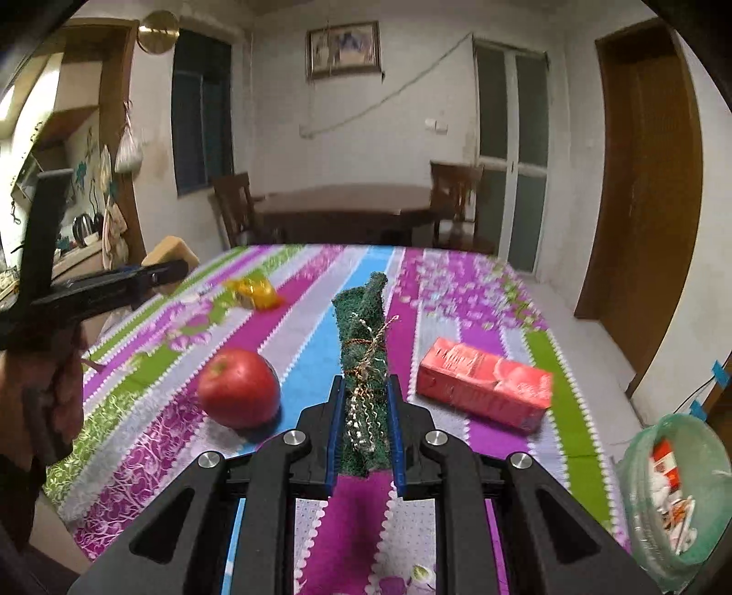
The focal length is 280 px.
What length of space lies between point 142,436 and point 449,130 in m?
2.359

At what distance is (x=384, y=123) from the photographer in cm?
182.5

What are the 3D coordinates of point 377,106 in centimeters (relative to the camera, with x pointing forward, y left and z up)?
(175.7, -9.9, 158.2)

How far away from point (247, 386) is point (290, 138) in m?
2.383

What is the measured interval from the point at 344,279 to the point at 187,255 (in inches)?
13.19

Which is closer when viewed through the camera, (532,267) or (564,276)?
(564,276)

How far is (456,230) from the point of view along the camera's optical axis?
2.128 m

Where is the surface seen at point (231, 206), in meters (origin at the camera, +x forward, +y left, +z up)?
(1.749, 0.954, 0.745)

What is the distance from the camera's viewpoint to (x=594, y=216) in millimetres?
1402

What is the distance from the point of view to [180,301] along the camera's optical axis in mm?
455

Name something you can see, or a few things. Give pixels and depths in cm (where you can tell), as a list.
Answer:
- lined trash bin (673,494)
- apple (239,387): 20.0 cm

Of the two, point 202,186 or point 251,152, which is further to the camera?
point 251,152

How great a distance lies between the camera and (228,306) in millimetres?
431

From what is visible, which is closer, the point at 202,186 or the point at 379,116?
the point at 202,186

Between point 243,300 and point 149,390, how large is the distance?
0.214m

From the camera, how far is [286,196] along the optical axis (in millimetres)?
1587

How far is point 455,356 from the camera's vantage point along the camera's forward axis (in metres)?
0.259

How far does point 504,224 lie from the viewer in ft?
6.979
